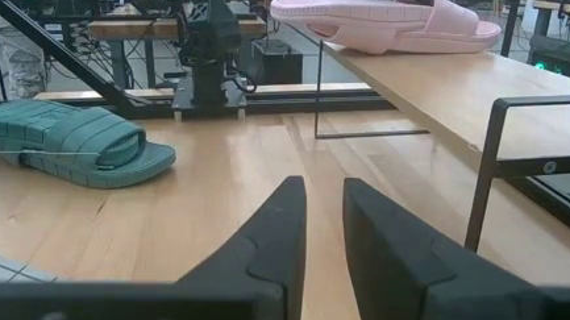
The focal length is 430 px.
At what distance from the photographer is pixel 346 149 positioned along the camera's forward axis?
624 mm

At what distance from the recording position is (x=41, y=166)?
0.522 m

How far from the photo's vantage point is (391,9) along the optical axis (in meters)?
0.480

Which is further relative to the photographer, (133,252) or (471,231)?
(133,252)

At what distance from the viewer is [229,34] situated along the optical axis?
68.1 centimetres

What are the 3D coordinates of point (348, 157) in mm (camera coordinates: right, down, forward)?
(89, -4, 601)

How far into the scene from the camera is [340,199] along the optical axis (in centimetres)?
49.8

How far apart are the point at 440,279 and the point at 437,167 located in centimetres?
54.8

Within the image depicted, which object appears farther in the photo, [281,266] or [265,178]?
[265,178]

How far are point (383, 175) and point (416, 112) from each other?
0.738ft

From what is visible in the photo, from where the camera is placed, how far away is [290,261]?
66mm

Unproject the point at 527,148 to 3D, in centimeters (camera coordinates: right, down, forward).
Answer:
(14.8, -0.7, 25.9)

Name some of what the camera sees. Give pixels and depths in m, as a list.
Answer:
- slide (388, 19): 0.483 m

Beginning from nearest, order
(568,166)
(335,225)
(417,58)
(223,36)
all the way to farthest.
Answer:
(568,166) < (335,225) < (417,58) < (223,36)

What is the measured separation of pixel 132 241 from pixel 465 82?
1.184ft

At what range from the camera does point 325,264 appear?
1.295 feet

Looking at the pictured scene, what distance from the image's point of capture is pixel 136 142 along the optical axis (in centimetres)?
53.9

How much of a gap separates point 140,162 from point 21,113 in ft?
0.594
